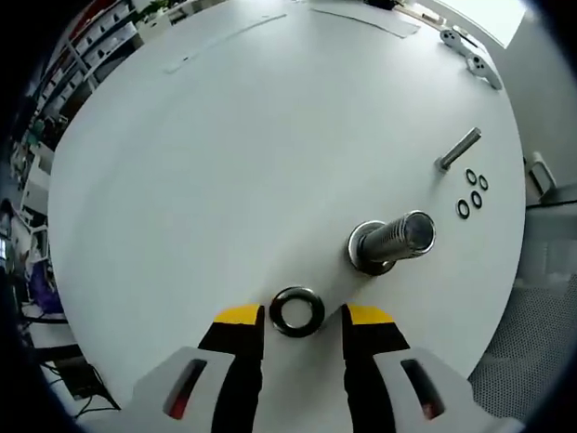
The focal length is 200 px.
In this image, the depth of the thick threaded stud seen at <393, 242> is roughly 8 cm.
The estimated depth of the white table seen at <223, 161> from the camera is 16 cm.
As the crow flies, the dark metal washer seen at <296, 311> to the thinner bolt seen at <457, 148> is 18 cm.
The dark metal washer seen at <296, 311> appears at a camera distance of 12 cm.
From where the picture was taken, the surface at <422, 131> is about 15 cm away.
